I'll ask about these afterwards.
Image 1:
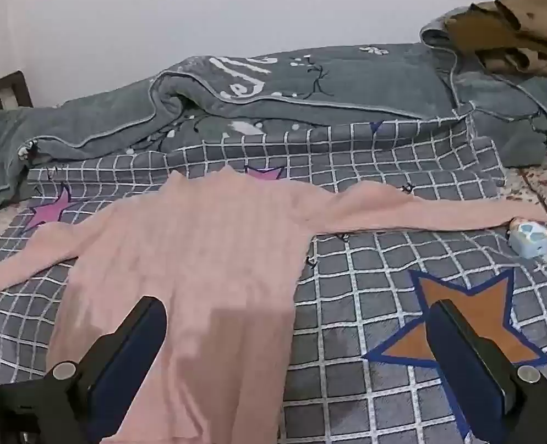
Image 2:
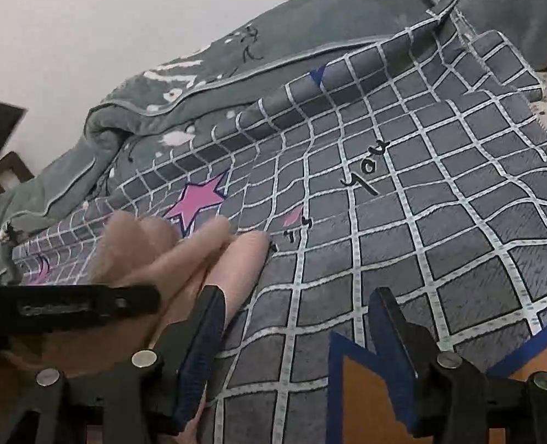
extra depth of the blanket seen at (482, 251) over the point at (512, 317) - 37 mm
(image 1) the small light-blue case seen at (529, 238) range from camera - 356 mm
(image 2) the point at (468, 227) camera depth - 186 mm
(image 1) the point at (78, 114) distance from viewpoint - 766 mm
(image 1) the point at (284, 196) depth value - 572 mm
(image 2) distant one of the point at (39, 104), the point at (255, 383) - the point at (39, 104)
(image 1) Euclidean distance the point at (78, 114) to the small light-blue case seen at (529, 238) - 997 mm
